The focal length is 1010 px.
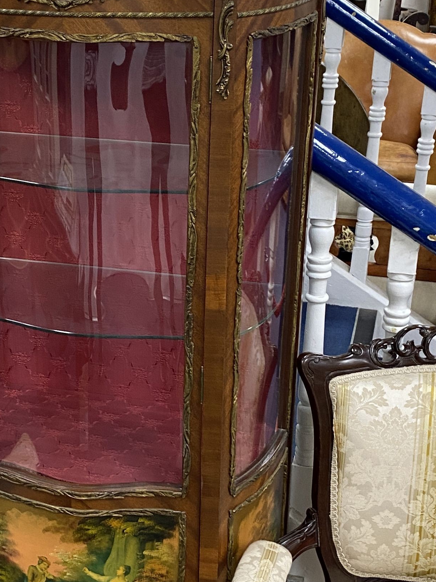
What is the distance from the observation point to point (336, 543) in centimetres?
195

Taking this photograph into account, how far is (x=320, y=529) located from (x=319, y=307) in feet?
1.48

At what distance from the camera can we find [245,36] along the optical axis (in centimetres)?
156

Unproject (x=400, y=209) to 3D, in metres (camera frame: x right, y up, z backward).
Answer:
(0.34, 0.15, -1.93)

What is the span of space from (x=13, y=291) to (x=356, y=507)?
29.6 inches

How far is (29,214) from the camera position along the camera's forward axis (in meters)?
1.77

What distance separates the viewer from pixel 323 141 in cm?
192

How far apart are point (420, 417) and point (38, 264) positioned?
748 mm

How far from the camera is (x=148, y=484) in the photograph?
6.00ft

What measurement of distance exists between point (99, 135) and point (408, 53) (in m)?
1.64

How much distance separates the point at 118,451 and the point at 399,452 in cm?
51

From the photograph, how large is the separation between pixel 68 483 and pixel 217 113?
0.74m

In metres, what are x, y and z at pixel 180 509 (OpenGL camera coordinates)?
(-0.07, -0.39, -1.82)

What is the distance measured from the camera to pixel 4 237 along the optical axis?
177 centimetres

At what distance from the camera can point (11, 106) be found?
1.69 metres

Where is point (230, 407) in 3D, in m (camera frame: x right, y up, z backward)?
(0.02, -0.20, -1.77)

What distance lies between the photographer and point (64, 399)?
75.0 inches

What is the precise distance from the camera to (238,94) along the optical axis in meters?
1.57
